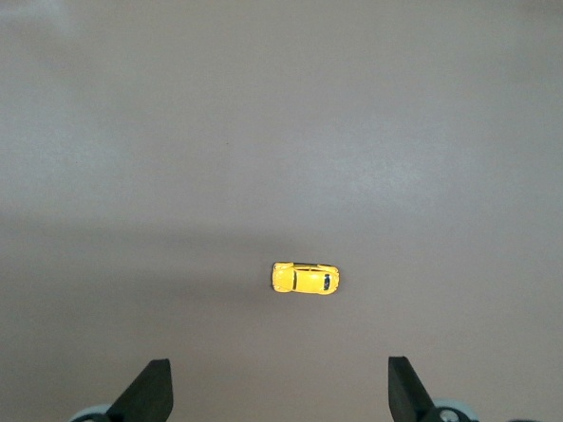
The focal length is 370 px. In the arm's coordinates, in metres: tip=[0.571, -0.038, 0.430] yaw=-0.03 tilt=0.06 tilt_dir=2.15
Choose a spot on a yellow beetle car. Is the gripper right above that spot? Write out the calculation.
Yellow beetle car: pixel (313, 279)
Where the gripper would land: (305, 246)
Error right in the picture: about 0.012 m
Error up in the picture: about -0.048 m
Picture right, in the arm's axes = (cos(yaw), sin(yaw)) = (cos(-0.03), sin(-0.03)) = (1.000, -0.030)
Picture up, in the arm's axes = (-sin(yaw), cos(yaw)) = (0.030, 1.000)
Move = error right * picture right + error up * picture up = 0.012 * (1.000, -0.030) + (-0.048) * (0.030, 1.000) = (0.011, -0.048) m
Target = tip + move = (0.571, -0.038) + (0.011, -0.048) = (0.582, -0.086) m
Length of the move = sqrt(0.011^2 + (-0.048)^2) = 0.049 m
Lined up (within 0.02 m)? 0.049 >= 0.02, so no
